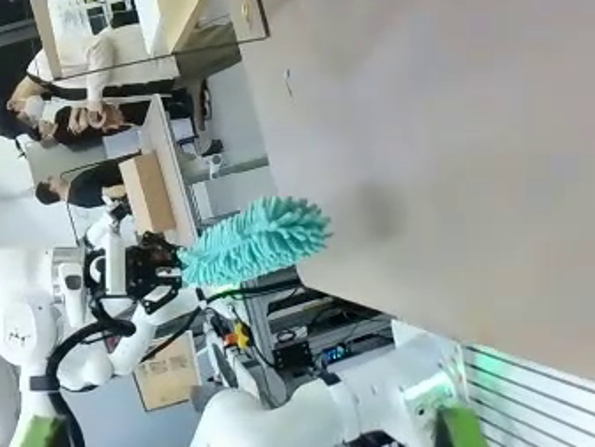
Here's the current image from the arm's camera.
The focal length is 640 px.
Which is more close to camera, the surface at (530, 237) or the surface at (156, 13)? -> surface at (530, 237)
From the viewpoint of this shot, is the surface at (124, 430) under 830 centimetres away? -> Yep
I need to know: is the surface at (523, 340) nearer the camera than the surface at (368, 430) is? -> Yep
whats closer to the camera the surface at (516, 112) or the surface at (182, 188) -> surface at (516, 112)
